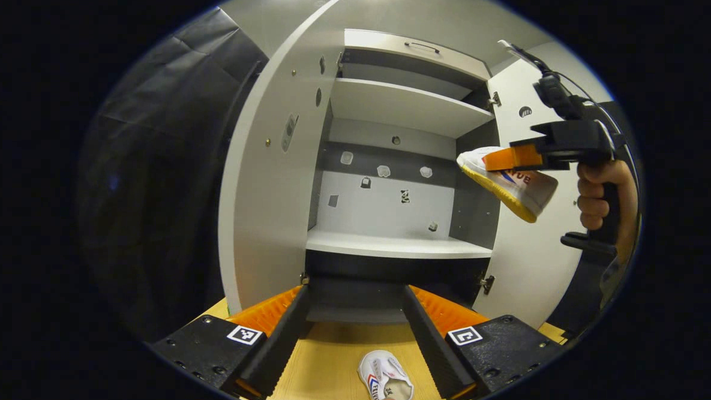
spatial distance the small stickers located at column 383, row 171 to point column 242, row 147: 590 millimetres
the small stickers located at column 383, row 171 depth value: 671 millimetres
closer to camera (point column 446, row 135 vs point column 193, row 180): Point column 193, row 180
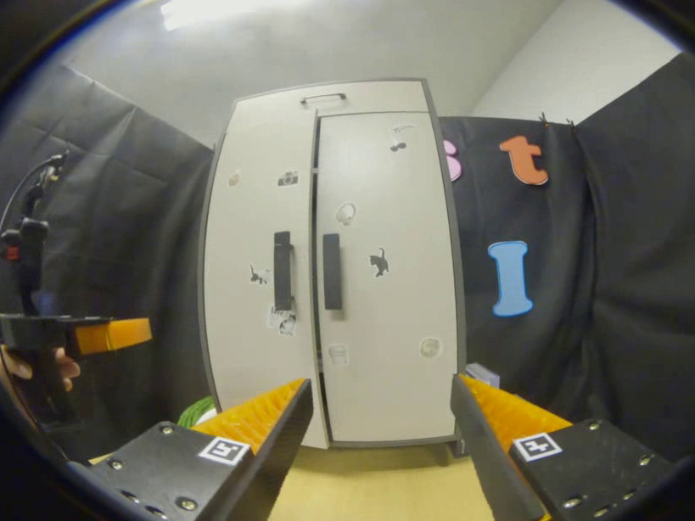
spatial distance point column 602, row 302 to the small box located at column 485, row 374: 719 millimetres
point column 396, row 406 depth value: 428 millimetres
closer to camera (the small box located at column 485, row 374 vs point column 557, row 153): The small box located at column 485, row 374
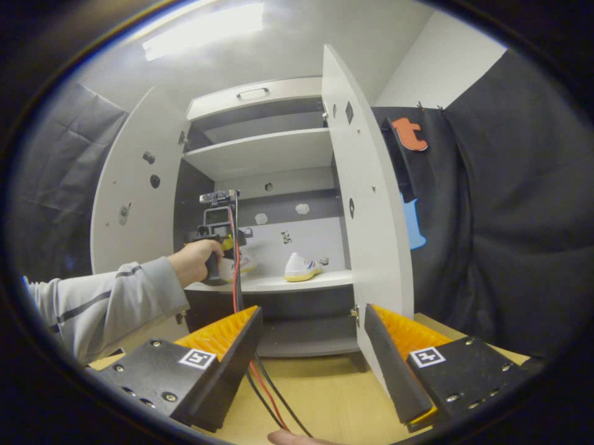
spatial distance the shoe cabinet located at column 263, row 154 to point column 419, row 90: 1549 millimetres
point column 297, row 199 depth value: 763 millimetres
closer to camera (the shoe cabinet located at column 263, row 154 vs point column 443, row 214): The shoe cabinet located at column 263, row 154
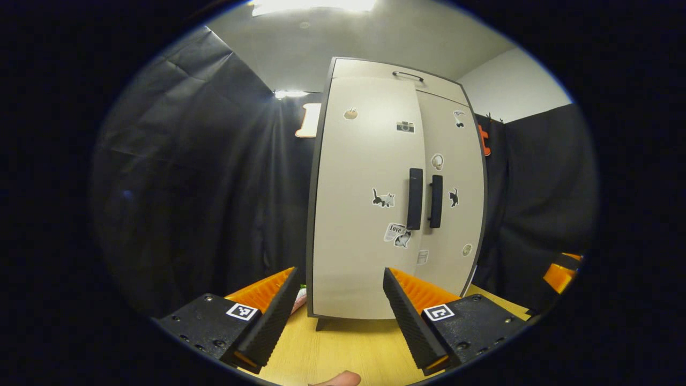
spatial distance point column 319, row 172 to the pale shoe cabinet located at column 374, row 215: 130 millimetres
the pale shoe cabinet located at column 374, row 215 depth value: 296 millimetres
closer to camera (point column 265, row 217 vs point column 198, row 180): Point column 198, row 180
